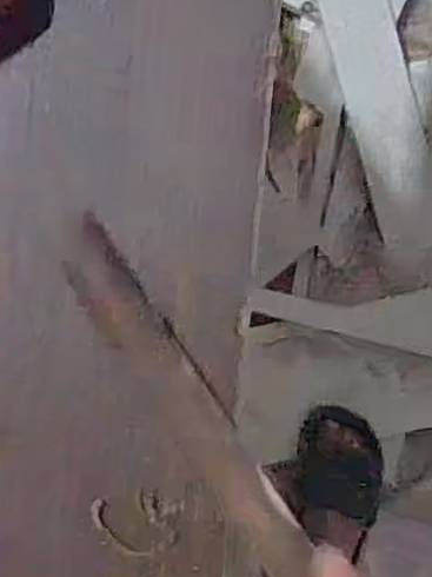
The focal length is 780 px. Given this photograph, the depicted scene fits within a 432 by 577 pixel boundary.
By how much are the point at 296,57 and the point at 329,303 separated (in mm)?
318

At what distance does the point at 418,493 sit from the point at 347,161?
46.1cm

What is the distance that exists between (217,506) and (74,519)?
0.168 ft

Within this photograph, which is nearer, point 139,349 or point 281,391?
point 139,349

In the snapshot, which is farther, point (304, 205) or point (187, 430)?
point (304, 205)

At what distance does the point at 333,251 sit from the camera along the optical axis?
3.408 feet

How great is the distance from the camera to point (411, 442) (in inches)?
41.75

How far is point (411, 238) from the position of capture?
3.400 ft

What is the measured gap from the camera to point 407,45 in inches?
39.97

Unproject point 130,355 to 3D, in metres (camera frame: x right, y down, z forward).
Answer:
(-0.029, 0.023, 0.267)

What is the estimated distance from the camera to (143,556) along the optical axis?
0.272m

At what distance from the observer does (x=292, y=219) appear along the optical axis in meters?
1.026

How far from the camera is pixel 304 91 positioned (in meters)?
1.005

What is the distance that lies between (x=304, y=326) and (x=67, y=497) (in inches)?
31.27

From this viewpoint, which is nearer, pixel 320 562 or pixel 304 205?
pixel 320 562

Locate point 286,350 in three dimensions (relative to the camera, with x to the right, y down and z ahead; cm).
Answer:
(9.6, 8.4, 105.1)

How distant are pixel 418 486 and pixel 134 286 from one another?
0.891m

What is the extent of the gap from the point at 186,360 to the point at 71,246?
55mm

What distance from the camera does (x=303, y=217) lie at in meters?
1.028

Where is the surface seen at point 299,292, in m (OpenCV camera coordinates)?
(0.112, 0.006, 1.042)

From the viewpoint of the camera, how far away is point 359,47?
3.281 ft
